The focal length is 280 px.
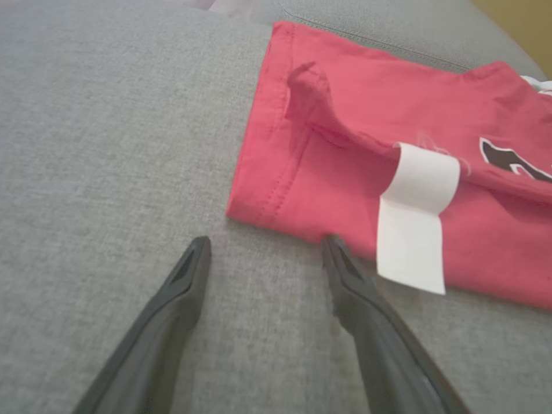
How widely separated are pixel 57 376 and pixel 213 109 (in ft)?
0.432

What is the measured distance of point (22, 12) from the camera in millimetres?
204

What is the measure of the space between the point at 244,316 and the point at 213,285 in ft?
0.049

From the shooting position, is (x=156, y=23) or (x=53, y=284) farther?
(x=156, y=23)

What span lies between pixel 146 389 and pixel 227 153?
0.334ft

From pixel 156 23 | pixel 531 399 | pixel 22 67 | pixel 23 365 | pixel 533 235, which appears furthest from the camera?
pixel 156 23

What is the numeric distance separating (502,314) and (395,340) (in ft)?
0.254

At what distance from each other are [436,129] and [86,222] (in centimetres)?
19.6

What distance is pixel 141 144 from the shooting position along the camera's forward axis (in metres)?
0.128

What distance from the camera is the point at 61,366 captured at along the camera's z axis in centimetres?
7.3

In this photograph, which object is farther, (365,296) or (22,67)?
(22,67)

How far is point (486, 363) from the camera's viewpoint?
98mm

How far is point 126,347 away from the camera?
6.0 cm

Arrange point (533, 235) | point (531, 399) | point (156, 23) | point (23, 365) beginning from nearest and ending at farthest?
1. point (23, 365)
2. point (531, 399)
3. point (533, 235)
4. point (156, 23)

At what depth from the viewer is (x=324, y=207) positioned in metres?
0.114

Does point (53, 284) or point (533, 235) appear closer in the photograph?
point (53, 284)

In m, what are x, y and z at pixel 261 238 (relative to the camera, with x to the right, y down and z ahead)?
(-0.006, 0.012, 0.110)

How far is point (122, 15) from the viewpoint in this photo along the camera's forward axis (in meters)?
0.223

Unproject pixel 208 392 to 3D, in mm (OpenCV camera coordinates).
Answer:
(-19, 53, 77)

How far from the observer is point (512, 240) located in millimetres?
118

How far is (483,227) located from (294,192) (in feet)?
0.259

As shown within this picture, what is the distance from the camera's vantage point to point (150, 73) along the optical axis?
0.167 m

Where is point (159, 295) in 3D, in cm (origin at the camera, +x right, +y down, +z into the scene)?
(-3.1, 2.4, 7.4)
